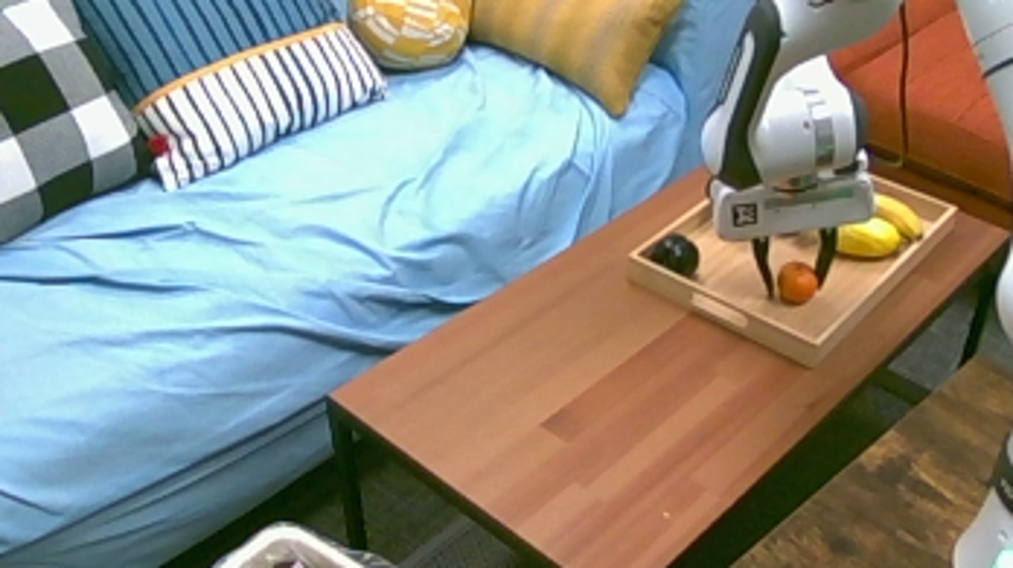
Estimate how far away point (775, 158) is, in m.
1.232
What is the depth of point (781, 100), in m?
1.167
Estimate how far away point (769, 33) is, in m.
1.122
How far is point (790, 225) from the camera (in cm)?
143.0
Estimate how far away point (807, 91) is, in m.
1.264
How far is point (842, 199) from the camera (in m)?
1.413
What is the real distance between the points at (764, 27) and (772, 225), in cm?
35.7
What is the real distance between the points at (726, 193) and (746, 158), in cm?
18.4
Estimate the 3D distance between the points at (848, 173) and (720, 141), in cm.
21.5
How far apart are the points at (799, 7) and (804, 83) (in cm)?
18.9
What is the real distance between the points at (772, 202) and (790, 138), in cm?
19.3
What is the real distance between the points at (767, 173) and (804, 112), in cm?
7.8
